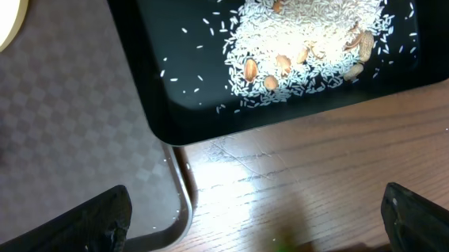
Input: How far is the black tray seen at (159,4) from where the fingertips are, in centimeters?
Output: 20.9
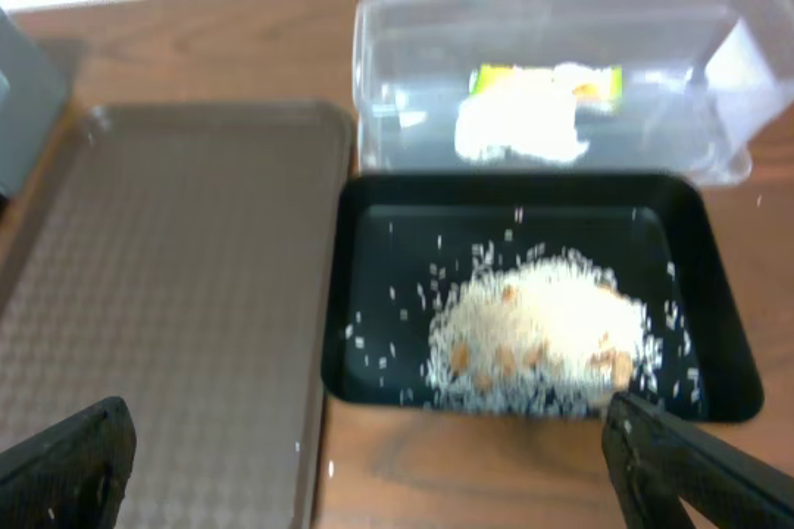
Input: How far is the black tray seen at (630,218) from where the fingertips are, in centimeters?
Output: 37.5
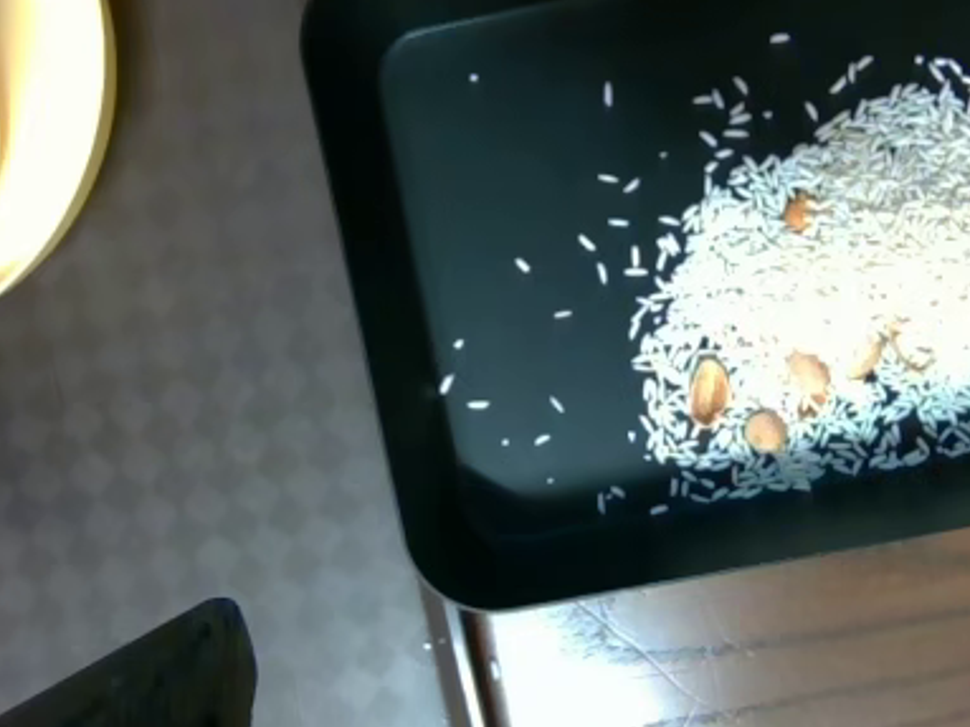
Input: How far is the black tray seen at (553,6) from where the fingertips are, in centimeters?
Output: 22.1
